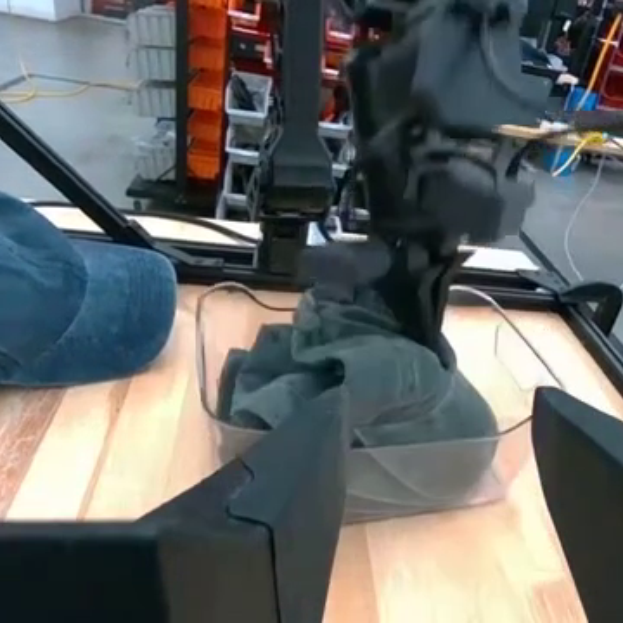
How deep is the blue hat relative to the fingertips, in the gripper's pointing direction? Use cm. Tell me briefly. 29.4 centimetres ahead.
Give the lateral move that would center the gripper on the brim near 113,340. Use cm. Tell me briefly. Roughly 24.1 centimetres to the left for the brim near 113,340.
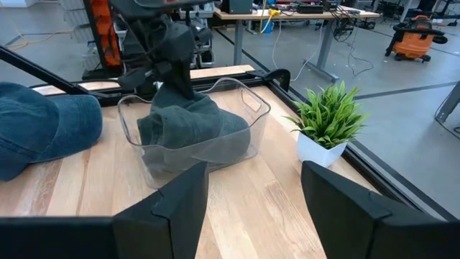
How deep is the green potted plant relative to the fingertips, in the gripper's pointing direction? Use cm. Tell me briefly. 27.0 centimetres ahead.
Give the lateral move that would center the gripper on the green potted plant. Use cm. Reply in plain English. Roughly 15.3 centimetres to the right for the green potted plant.
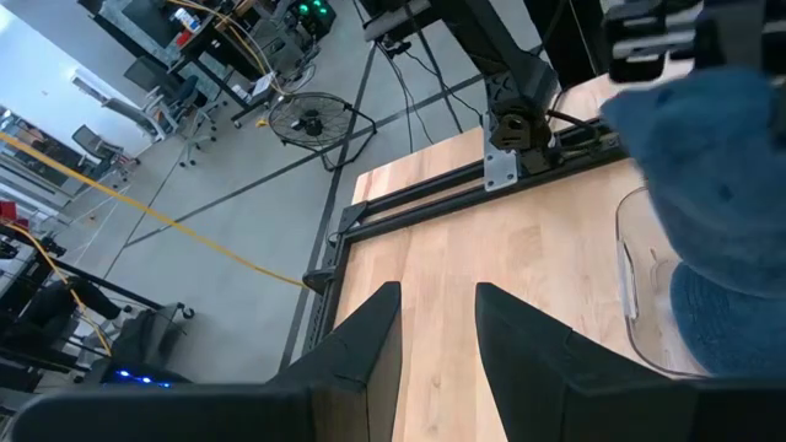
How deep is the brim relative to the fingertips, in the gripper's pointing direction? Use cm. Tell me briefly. 17.7 centimetres ahead.
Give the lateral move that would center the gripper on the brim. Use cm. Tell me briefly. Roughly 26.0 centimetres to the right for the brim.
